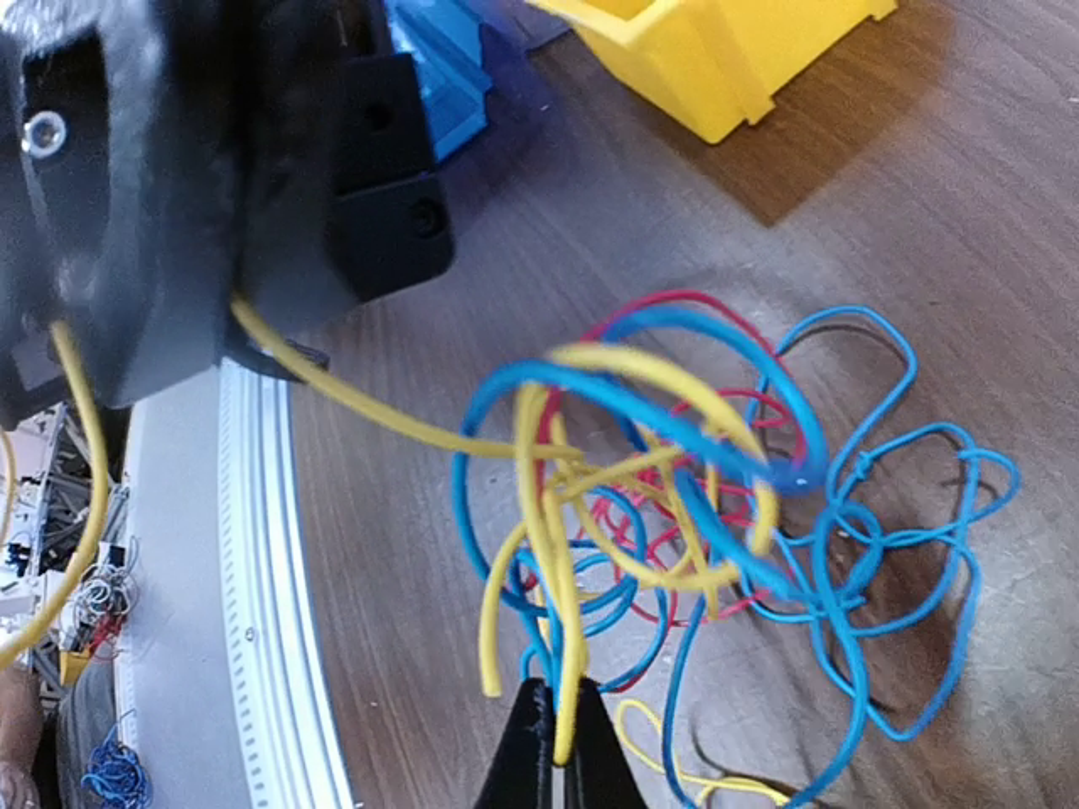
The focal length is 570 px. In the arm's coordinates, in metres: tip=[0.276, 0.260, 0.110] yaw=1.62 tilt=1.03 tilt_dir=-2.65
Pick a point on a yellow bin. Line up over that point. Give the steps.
Yellow bin: pixel (710, 59)
Spot straight below the gripper: (735, 678)
Offset right in the image ~ 0.050 m (as if seen from straight overhead; perspective puts the point's pixel left of the landing spot)
Offset up in the image ~ 0.220 m
Image right, in the arm's axes = (cos(yaw), sin(yaw)) = (cos(1.62), sin(1.62)) = (-0.049, 0.999)
Image up, in the arm's axes = (-sin(yaw), cos(yaw)) = (-0.999, -0.049)
Move = offset right * image right + offset up * image up = 0.050 * (-0.049, 0.999) + 0.220 * (-0.999, -0.049) = (-0.222, 0.039) m
Goal = tip + move = (0.276, 0.260) + (-0.222, 0.039) = (0.054, 0.299) m
Length of the move = sqrt((-0.222)**2 + 0.039**2) = 0.225 m
Lined up already (within 0.02 m)? 0.225 >= 0.02, so no
